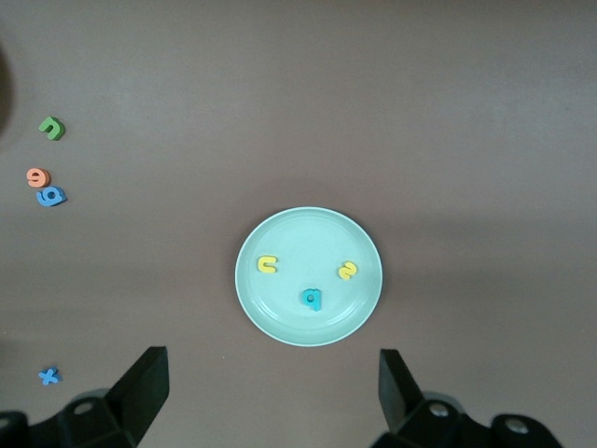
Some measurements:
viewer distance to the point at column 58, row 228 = 50.8 centimetres
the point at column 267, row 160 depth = 48.2 centimetres
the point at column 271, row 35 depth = 45.1 centimetres
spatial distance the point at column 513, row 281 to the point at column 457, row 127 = 23.2 centimetres
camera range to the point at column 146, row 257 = 51.3 centimetres
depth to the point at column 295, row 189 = 48.9 centimetres
